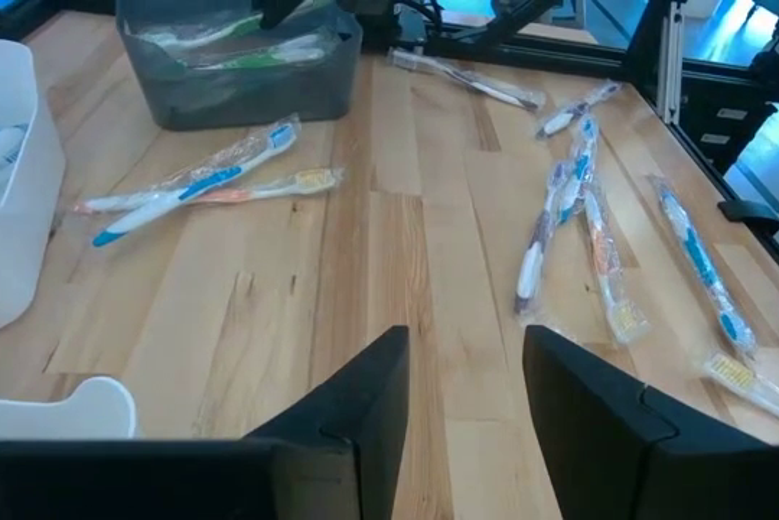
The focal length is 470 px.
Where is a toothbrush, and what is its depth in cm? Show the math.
Location: (282, 136)
Endpoints: (96, 246), (293, 132)
Size in pixels = sqrt((293 - 96)**2 + (246 - 132)**2) = 228 px
Physical size ~ 17.6 cm
Distance = focal length * physical size / size in pixels = 470 * 17.6 / 228 = 36.3 cm
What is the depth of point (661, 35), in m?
0.598
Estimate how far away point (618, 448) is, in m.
0.065
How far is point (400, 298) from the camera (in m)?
0.318
